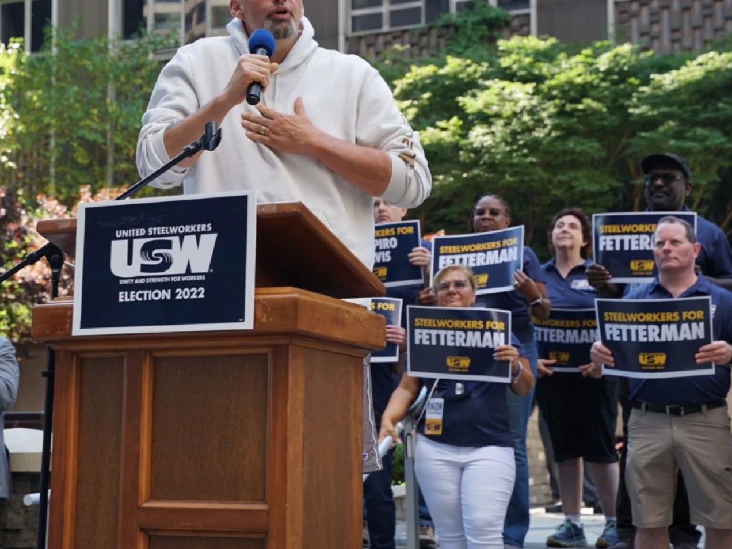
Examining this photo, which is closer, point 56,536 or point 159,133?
point 56,536

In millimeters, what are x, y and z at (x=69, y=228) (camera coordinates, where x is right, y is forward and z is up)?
(-670, 2894, 104)

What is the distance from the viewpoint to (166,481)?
273 centimetres

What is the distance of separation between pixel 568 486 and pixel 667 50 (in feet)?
62.4

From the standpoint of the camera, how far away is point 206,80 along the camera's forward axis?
3.66m

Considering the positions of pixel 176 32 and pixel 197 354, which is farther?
pixel 176 32

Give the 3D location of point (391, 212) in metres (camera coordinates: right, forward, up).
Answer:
(0.16, 8.34, 0.40)

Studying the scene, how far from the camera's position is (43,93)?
27173 mm

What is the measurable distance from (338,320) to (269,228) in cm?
27

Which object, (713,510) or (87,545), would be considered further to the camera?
(713,510)

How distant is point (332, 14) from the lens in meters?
28.8

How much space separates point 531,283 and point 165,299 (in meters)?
5.22

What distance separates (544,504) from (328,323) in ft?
36.3

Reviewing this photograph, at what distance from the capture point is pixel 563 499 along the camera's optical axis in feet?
26.6

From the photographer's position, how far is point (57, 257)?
3.59 metres

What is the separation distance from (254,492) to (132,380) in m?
0.37

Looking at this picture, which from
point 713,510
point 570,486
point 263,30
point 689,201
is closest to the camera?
point 263,30

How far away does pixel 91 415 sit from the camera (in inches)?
111

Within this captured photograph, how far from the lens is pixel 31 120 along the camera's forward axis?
89.7ft

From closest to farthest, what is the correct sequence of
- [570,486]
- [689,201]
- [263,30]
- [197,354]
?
[197,354] → [263,30] → [570,486] → [689,201]

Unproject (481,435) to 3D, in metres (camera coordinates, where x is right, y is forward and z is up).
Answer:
(0.59, 6.59, -0.82)

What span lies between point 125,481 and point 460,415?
4.06m

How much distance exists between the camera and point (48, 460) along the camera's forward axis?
10.6 ft
